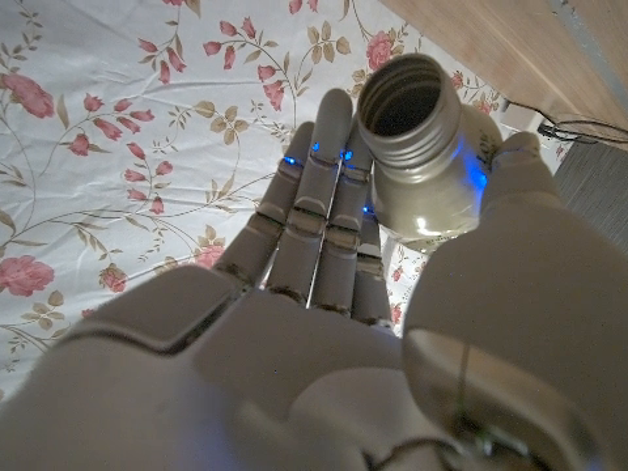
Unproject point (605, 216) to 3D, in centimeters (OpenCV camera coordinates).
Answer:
(158.4, -9.6, 141.7)

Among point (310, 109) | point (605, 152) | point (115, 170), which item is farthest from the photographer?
point (605, 152)

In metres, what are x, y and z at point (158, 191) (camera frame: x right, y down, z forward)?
(-0.224, -0.058, 0.457)

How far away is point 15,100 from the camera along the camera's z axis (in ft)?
1.185

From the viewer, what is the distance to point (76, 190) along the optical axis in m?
0.423

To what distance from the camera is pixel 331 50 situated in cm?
44.1

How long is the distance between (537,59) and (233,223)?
1.619ft

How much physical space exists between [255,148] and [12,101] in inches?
10.32

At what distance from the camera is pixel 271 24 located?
0.400 m

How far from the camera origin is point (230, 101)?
430 mm

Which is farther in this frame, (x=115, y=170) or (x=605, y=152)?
(x=605, y=152)

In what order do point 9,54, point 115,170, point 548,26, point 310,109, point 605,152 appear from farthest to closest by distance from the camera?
1. point 605,152
2. point 310,109
3. point 115,170
4. point 9,54
5. point 548,26

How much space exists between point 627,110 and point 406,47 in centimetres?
32.6

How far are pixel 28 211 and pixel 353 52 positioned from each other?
1.596 ft

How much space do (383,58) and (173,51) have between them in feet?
0.999

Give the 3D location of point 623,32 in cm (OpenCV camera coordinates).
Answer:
(25.1, -15.3, 21.4)

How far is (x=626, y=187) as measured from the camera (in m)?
1.355

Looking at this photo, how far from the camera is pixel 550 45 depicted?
0.296 meters

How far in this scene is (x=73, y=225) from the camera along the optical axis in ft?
1.451

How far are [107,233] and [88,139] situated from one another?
0.413 feet

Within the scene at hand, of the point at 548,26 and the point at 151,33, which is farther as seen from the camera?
the point at 151,33

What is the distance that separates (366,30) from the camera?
0.444m

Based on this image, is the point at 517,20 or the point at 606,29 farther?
the point at 517,20
